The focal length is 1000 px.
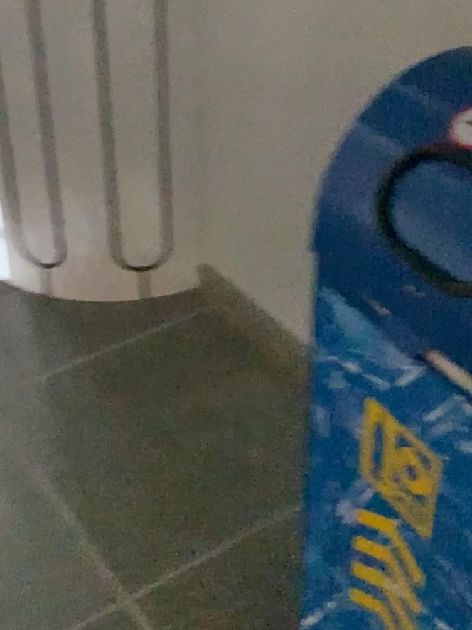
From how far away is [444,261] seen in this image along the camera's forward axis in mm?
1026

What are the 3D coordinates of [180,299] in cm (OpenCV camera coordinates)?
(-15, -4, 266)

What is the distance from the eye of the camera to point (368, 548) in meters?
1.32

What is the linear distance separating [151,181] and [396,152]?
6.04ft

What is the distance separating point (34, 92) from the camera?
3.42 metres

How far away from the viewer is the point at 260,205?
2.38 metres

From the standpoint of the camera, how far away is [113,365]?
8.02 ft

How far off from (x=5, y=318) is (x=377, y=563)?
1.53 metres

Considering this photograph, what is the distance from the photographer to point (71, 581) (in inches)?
75.2

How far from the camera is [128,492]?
211 cm

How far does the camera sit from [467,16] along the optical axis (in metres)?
1.61

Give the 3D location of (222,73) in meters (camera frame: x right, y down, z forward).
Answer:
(-0.03, -0.56, 2.30)

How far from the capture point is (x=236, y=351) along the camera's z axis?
2474 millimetres

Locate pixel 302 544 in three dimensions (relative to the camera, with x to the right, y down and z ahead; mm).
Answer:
(110, 379, 1702)
